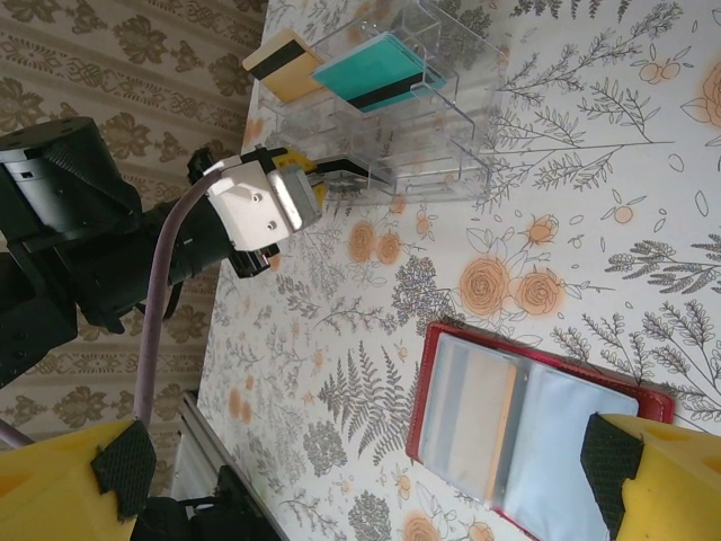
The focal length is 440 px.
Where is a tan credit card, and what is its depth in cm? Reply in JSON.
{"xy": [284, 64], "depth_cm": 35.2}
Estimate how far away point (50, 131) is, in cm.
25.7
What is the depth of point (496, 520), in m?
0.28
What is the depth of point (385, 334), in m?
0.38
